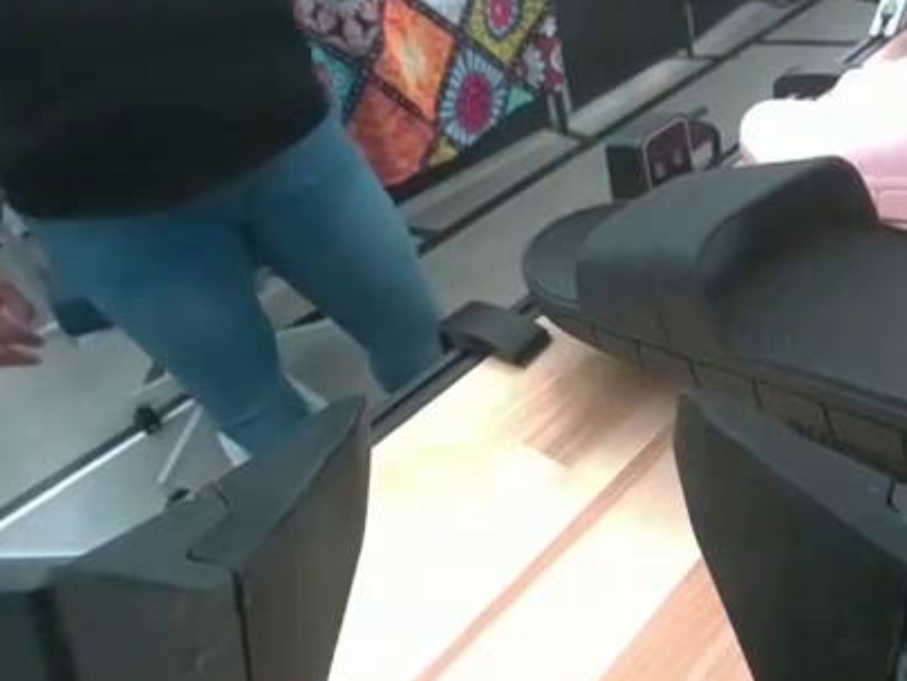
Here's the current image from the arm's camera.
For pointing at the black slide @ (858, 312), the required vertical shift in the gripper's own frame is down.
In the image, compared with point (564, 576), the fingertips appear higher.
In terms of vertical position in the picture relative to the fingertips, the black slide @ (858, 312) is further up.
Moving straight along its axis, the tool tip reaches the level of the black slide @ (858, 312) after 0.12 m.
